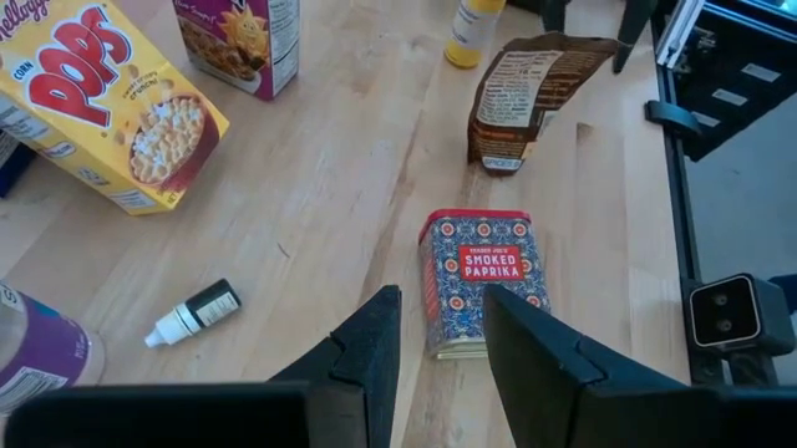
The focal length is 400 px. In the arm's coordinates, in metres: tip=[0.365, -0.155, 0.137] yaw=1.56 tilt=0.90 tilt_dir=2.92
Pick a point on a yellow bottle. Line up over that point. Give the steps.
Yellow bottle: at (471, 30)
Spot straight below the gripper: (356, 383)
Error right in the image ≈ 0.075 m
Error up in the image ≈ 0.278 m
Image right, in the arm's axes = (cos(yaw), sin(yaw)) = (cos(1.56), sin(1.56)) = (0.011, 1.000)
Image up, in the arm's axes = (-sin(yaw), cos(yaw)) = (-1.000, 0.011)
Move = error right × image right + error up × image up = 0.075 × (0.011, 1.000) + 0.278 × (-1.000, 0.011) = (-0.277, 0.078) m
New position = tip + move = (0.365, -0.155) + (-0.277, 0.078) = (0.088, -0.077) m
Length of the move = √((-0.277)² + 0.078²) = 0.288 m
Lined up before moving (within 0.02 m)? 0.288 ≥ 0.02, so no
